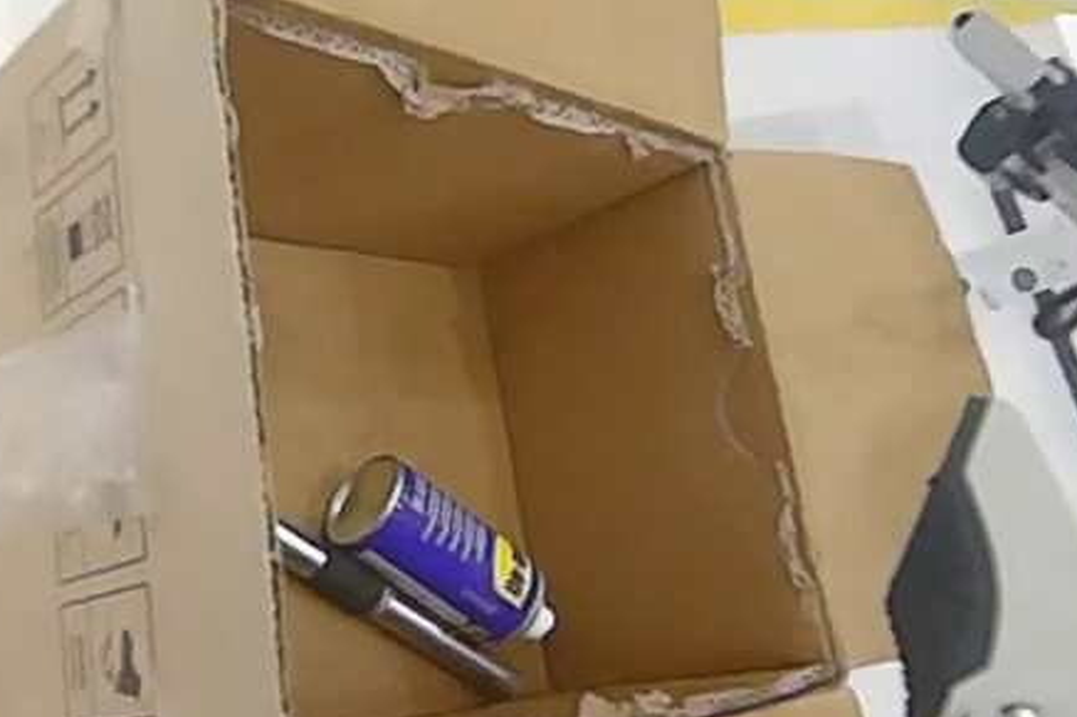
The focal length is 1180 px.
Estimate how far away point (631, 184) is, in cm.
51.9
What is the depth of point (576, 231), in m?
0.553
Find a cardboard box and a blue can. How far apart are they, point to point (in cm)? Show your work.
Cardboard box: pixel (374, 105), depth ≈ 41.5 cm
Blue can: pixel (386, 513), depth ≈ 48.3 cm
Difference across the image ≈ 15.2 cm
Depth difference = 48.3 - 41.5 = 6.8 cm
Straight-line distance = √(difference across the image² + depth difference²) = √(15.2² + 6.8²) = 16.7 cm
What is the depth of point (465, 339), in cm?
59.1
